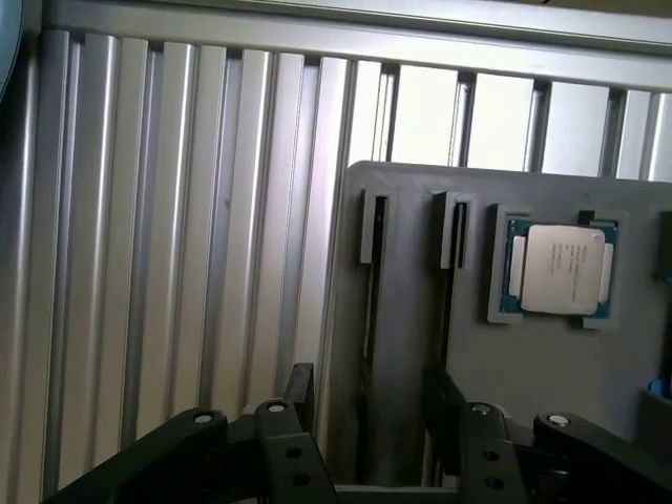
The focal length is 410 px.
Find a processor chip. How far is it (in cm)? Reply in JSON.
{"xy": [563, 282], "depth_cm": 19.6}
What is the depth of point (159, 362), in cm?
21.5
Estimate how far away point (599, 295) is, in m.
0.197
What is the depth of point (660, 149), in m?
0.213
